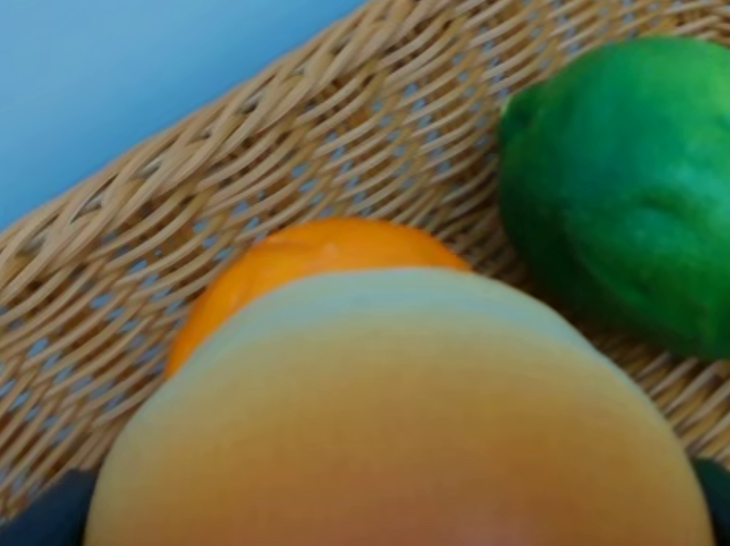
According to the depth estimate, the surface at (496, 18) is 22.1 cm from the camera.
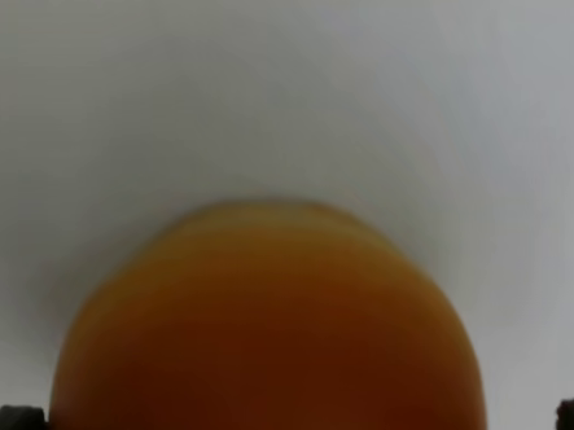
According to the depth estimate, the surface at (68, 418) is 11.3 cm from the camera.
